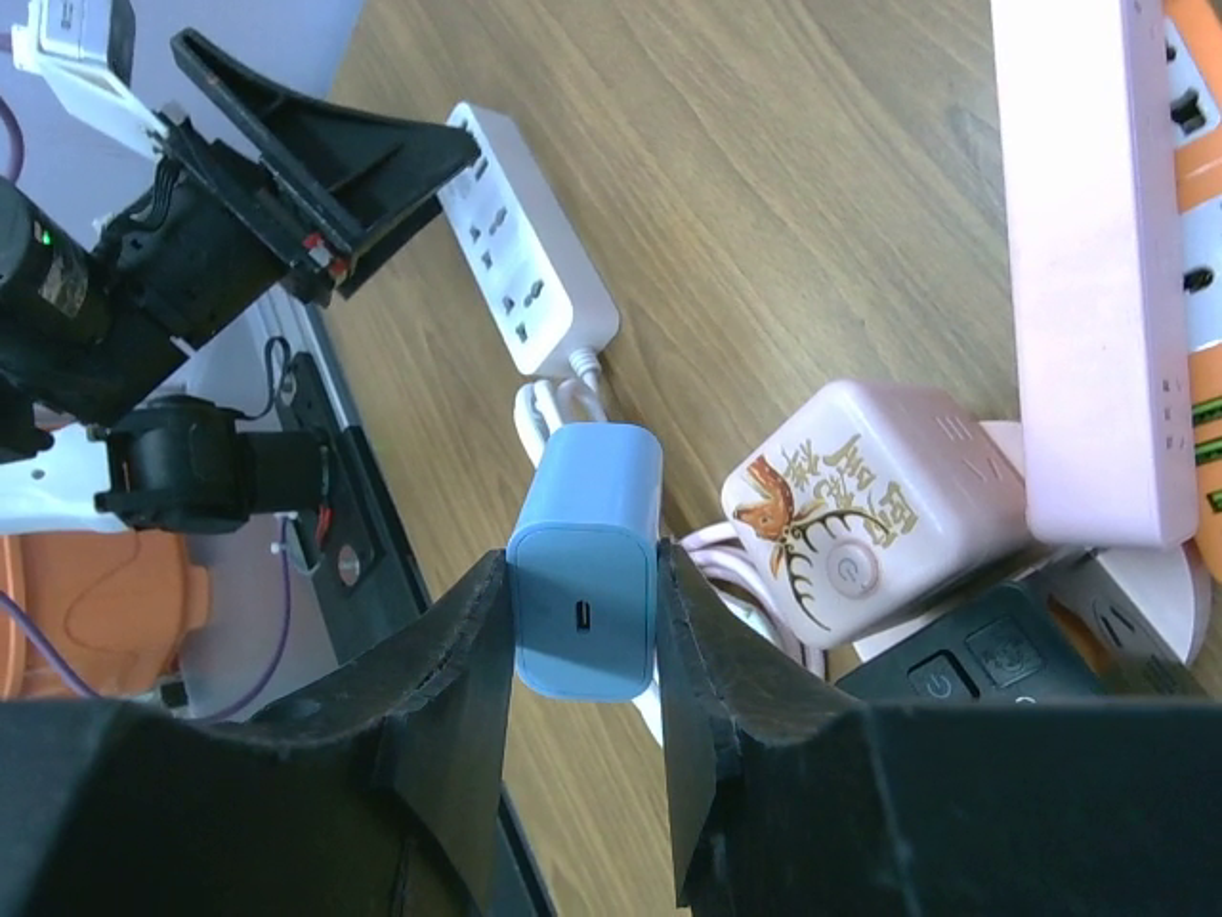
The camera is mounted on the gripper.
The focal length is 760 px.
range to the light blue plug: 13.2 cm
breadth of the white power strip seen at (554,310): 5.7 cm
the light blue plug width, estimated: 2.6 cm
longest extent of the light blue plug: 5.7 cm
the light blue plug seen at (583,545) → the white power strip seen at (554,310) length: 24.0 cm
